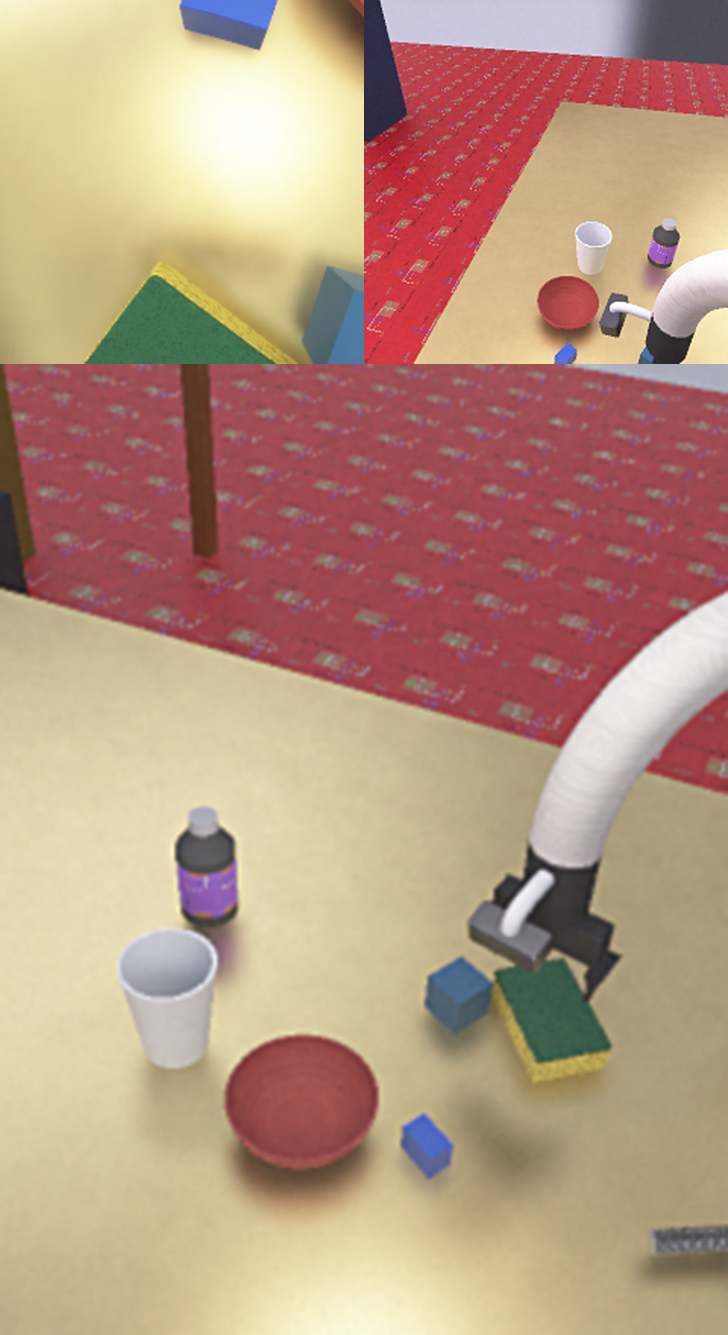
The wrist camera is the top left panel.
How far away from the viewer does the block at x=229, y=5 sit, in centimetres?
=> 16.2cm
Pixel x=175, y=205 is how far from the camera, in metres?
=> 0.197m
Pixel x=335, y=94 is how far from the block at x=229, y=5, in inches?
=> 2.7in
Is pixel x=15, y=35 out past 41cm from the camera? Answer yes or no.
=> no
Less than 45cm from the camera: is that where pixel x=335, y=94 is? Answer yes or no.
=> yes
